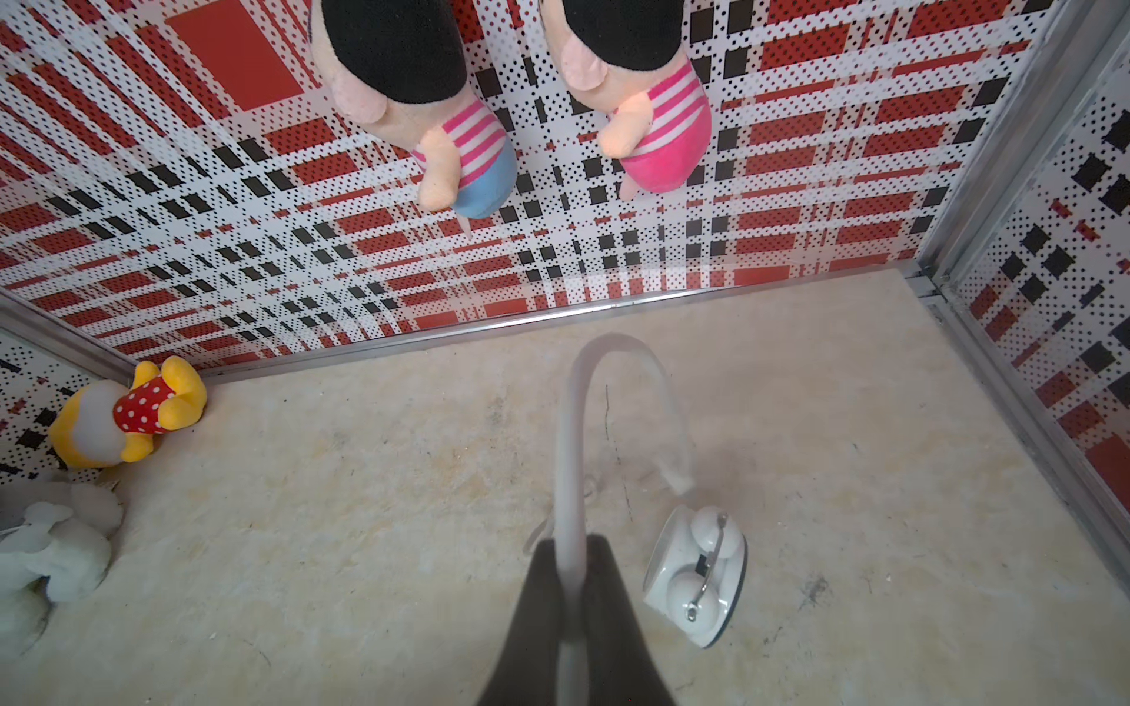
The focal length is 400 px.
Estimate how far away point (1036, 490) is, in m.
0.328
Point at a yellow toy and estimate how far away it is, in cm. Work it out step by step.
Position in the image: (107, 422)
Opposite edges: (113, 381), (145, 456)
Span in the image = sqrt((145 - 113)^2 + (456 - 381)^2) = 82 px
Physical span: about 11.6 cm
Distance from the camera = focal length * physical span / span in the image = 400 * 11.6 / 82 = 56.6 cm
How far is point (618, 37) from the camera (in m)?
0.248
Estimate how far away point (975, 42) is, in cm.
33.9
